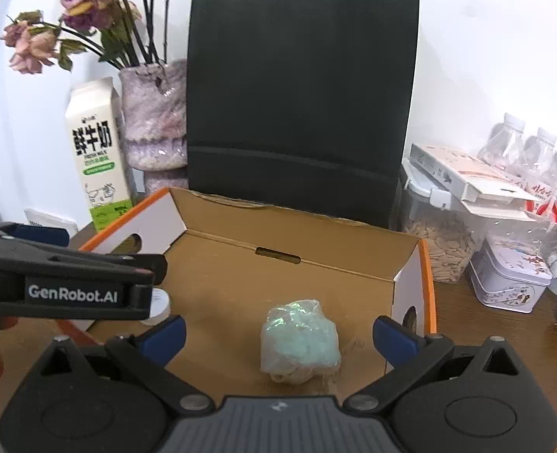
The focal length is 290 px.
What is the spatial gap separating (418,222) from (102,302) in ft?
0.99

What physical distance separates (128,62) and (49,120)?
492mm

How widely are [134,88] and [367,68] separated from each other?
0.897 feet

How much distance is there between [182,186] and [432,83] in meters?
0.37

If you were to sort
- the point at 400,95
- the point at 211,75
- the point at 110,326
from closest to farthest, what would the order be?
the point at 400,95 → the point at 110,326 → the point at 211,75

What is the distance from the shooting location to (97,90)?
0.31m

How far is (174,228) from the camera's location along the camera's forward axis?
37.7 cm

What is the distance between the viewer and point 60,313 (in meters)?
0.08

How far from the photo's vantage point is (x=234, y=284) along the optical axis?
12.46 inches

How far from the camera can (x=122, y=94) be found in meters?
0.31

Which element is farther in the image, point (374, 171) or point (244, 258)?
point (244, 258)

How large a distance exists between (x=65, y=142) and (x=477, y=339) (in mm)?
900

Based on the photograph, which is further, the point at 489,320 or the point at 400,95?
the point at 489,320

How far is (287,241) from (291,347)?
170mm

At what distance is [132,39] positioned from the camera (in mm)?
281

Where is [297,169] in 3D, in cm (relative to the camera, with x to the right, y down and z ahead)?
(2.0, -6.2, 31.2)

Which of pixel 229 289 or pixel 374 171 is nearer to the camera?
pixel 374 171

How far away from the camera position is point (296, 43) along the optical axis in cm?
24.7

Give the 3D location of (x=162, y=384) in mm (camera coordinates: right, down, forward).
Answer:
(-28, 38, 58)

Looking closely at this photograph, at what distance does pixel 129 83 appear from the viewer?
0.980 feet

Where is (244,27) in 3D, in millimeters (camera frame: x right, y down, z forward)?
(-37, -215, 253)

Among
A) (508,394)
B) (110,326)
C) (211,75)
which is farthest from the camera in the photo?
(211,75)

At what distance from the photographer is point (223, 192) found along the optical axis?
356 millimetres
